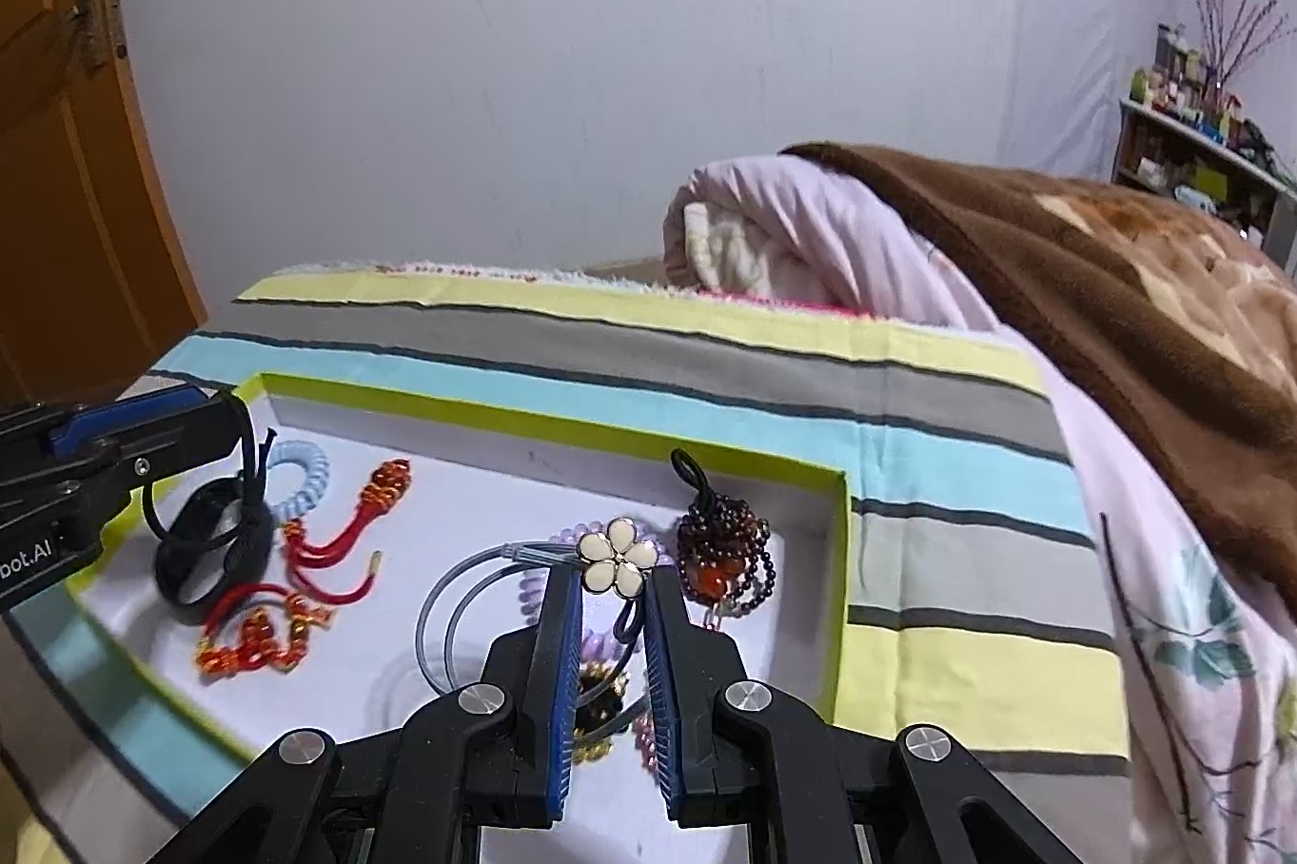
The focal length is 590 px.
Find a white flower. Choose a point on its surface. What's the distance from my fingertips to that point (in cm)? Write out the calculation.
Where the fingertips would meet: at (611, 600), depth ≈ 12.9 cm
White flower: at (619, 557), depth ≈ 12.4 cm
Forward = object depth - fingertip depth = 12.4 - 12.9 = -0.5 cm
Right of the fingertips ≈ 0.2 cm
Down from the fingertips ≈ -1.1 cm
Distance = √(forward² + right² + down²) = √((-0.5)² + 0.2² + (-1.1)²) = 1.2 cm
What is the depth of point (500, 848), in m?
0.13
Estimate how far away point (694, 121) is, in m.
1.14
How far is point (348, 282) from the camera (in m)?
0.40
